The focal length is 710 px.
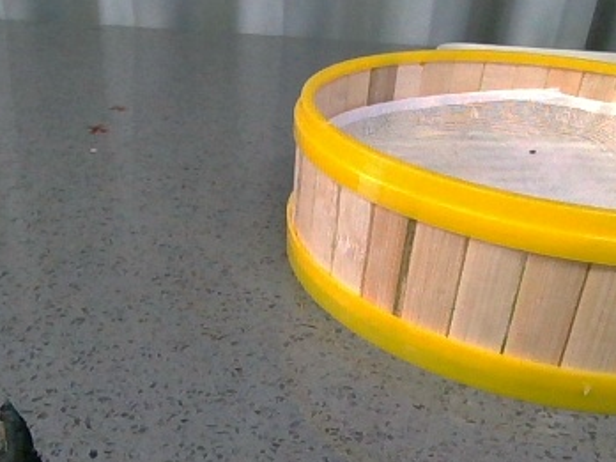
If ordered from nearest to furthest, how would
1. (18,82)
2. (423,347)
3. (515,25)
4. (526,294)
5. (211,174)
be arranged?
(526,294)
(423,347)
(211,174)
(18,82)
(515,25)

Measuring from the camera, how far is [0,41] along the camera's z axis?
680 millimetres

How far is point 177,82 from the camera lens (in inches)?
22.60

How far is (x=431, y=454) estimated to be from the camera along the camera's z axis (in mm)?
200

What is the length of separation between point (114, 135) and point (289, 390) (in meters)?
0.269

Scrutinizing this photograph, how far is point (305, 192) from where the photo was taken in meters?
0.273

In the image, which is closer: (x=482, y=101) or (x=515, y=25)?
(x=482, y=101)

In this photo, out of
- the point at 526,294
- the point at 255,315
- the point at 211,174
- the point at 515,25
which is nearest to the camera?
the point at 526,294

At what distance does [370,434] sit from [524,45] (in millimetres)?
644

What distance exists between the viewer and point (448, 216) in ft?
0.702

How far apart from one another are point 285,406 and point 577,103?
0.265 metres

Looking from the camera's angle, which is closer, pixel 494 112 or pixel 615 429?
pixel 615 429

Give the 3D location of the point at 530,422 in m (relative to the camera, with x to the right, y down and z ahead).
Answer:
(0.069, 0.059, 0.218)

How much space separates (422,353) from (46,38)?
0.602 meters

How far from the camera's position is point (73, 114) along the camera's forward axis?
474mm

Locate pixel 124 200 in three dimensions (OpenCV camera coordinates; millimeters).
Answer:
(-91, -15, 349)

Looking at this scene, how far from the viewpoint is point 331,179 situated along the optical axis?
247 mm

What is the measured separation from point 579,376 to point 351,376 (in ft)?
0.232

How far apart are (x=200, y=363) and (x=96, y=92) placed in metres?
0.352

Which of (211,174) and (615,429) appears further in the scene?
(211,174)

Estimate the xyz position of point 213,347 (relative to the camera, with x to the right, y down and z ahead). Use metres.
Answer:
(-0.033, 0.040, 0.241)

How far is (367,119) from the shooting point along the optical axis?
36.6cm

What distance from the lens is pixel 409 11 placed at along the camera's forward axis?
2.468 ft
